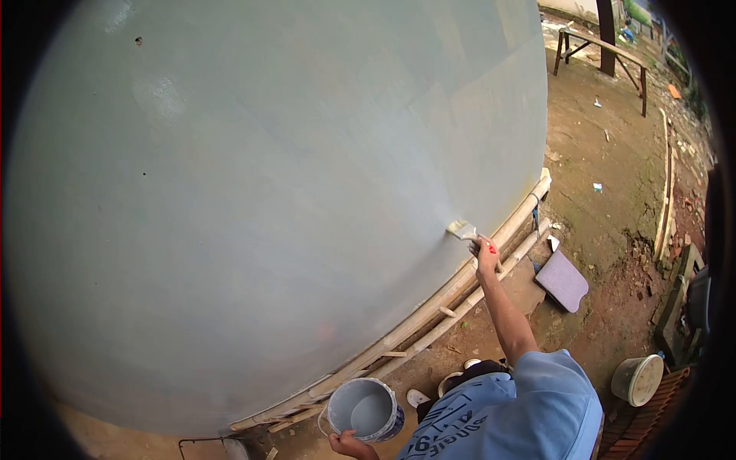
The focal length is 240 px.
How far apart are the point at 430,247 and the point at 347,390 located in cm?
54.3

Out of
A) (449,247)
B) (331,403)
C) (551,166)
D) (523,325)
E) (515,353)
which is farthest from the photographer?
(551,166)

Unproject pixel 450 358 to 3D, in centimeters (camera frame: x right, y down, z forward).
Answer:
(55.3, 88.6, 129.9)

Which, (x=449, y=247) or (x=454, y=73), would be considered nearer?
(x=454, y=73)

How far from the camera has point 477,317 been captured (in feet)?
4.417

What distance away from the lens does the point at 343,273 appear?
631 mm

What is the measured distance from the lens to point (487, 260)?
60.1 cm

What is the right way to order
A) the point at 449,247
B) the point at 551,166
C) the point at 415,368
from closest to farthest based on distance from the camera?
the point at 449,247, the point at 415,368, the point at 551,166

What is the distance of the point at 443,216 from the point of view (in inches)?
28.22

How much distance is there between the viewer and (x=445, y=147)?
0.533 metres

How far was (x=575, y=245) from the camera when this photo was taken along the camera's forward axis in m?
1.203

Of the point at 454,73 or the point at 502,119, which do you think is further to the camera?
the point at 502,119

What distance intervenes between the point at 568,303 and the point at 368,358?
4.125ft

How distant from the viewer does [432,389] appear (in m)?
1.240

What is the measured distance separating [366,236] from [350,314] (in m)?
0.409

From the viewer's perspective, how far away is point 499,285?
1.722ft

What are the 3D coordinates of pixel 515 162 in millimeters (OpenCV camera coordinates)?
(602, -248, 793)

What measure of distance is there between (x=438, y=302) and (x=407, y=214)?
0.654 m

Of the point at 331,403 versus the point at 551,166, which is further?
the point at 551,166

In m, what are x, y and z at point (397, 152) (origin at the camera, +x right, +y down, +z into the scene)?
(0.065, -0.146, 0.468)

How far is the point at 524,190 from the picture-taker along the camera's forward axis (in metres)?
1.019

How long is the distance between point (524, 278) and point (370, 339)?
1.026 meters

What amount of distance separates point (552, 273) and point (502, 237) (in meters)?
0.564
